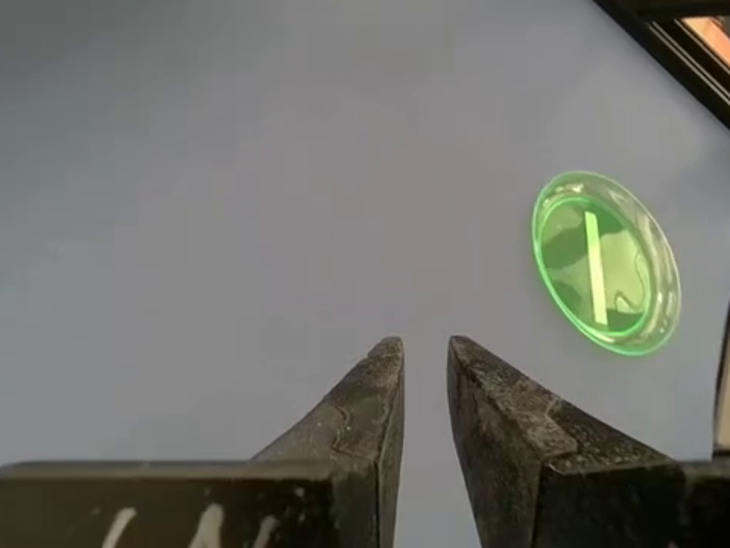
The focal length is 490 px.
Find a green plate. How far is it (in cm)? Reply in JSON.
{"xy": [603, 251], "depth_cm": 40.1}
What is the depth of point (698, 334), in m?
0.423
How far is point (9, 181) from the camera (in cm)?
24.4
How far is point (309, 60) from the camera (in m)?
0.345
